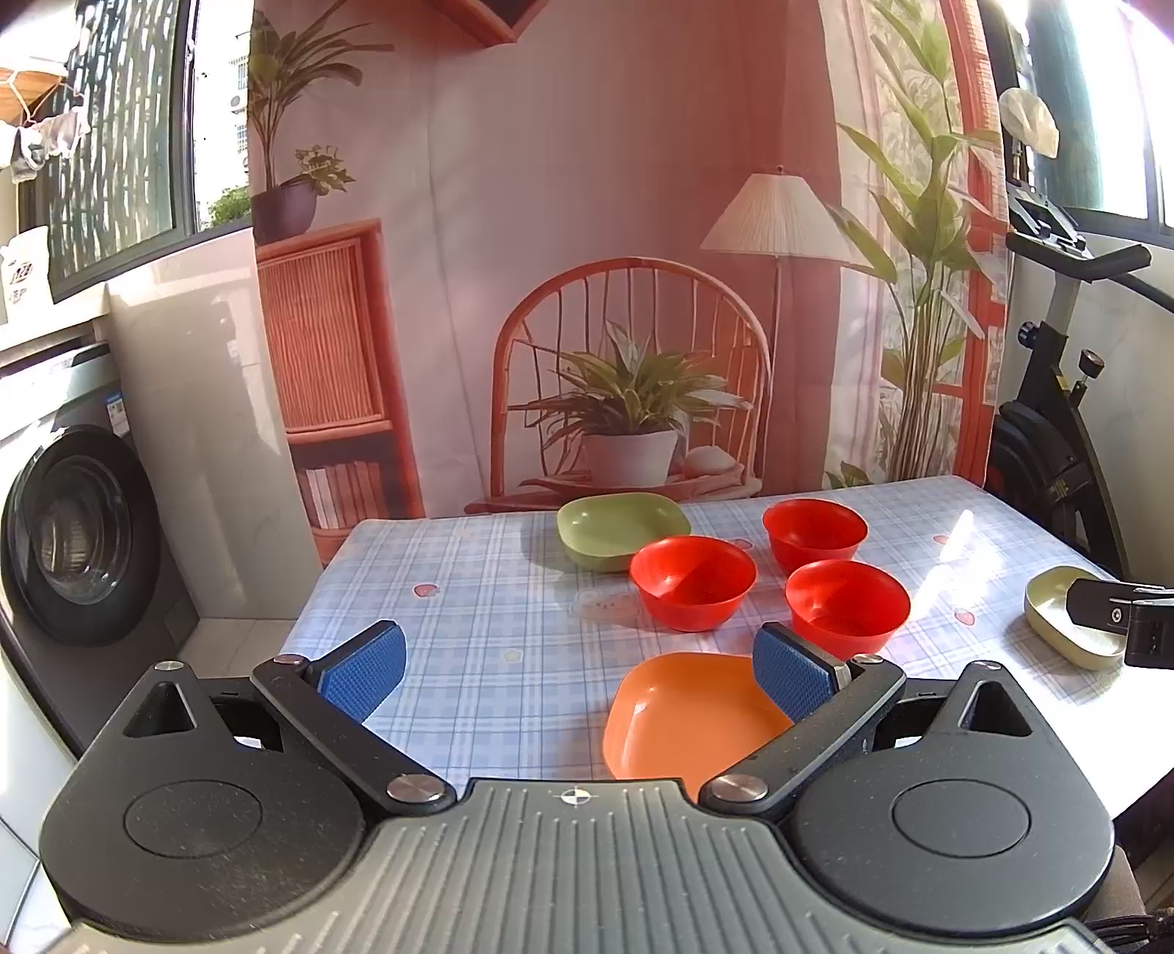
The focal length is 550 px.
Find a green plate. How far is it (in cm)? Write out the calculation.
Location: (601, 531)
Opposite edges: (561, 539), (689, 523)
Span in pixels = √((689 - 561)² + (539 - 523)²) = 129 px
Physical span ≈ 14.7 cm
Distance = focal length · physical span / span in pixels = 550 · 14.7 / 129 = 62.7 cm
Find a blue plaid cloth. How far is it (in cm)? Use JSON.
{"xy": [523, 643], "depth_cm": 48.0}
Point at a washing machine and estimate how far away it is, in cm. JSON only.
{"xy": [119, 607], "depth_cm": 91.3}
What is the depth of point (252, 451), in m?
1.131
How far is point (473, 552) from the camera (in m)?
0.630
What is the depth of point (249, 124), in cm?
54.3
